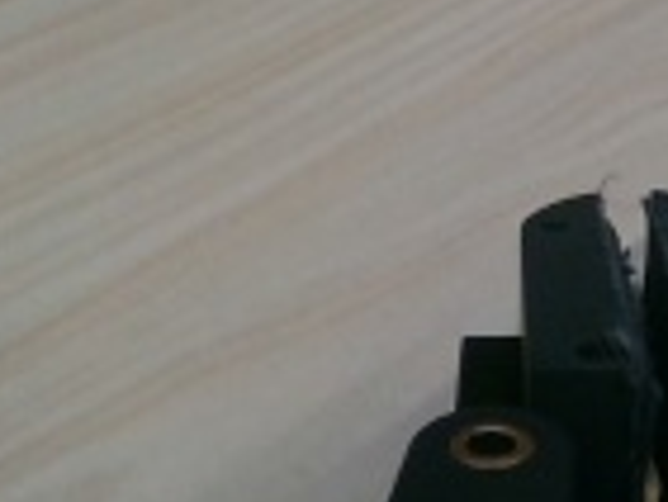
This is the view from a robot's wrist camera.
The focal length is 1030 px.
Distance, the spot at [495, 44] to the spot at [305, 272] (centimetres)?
6.5 cm
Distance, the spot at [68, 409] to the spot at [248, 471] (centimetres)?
3.2 cm
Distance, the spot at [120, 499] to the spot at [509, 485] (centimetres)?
10.9 cm
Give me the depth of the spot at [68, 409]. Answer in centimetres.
17.6 cm
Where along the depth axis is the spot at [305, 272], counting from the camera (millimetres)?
185 mm
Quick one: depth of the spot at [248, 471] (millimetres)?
166 mm
